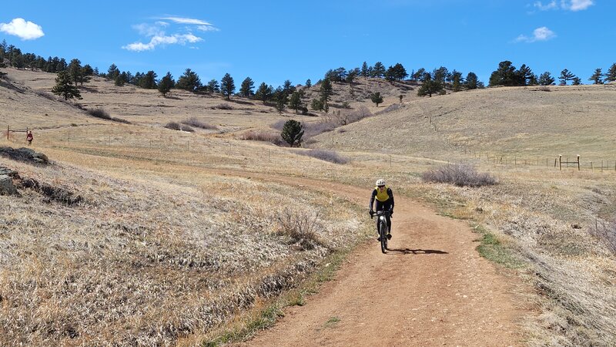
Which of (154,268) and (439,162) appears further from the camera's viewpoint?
(439,162)

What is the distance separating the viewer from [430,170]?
37.9 meters

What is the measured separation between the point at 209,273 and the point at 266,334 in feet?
9.25

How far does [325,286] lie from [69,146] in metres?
37.6

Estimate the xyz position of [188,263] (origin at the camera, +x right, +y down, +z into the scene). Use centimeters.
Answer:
(-287, 215, 1054)

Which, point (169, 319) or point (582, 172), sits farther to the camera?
point (582, 172)

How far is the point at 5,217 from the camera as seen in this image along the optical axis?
10242 millimetres

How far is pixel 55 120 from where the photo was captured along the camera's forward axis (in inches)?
2411

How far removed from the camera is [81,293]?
808 centimetres

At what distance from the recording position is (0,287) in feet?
24.7

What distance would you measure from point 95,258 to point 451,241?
11.2m

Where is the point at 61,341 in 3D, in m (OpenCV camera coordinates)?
(-3.84, 2.62, 6.85)

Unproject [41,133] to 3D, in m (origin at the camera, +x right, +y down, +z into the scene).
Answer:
(-29.58, -4.49, 48.91)

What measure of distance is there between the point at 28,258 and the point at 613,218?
29592 mm

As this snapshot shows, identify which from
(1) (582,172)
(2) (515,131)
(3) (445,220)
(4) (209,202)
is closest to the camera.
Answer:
(4) (209,202)

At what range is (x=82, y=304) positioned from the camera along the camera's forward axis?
782 centimetres

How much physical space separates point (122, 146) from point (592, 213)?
1603 inches

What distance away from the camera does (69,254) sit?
9.29m

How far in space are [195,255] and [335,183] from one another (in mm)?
20500

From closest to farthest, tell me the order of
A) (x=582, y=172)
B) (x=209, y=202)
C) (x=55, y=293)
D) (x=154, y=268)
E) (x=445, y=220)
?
(x=55, y=293), (x=154, y=268), (x=209, y=202), (x=445, y=220), (x=582, y=172)

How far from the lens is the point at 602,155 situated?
54250mm

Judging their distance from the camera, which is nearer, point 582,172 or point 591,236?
point 591,236

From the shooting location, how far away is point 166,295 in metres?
8.89
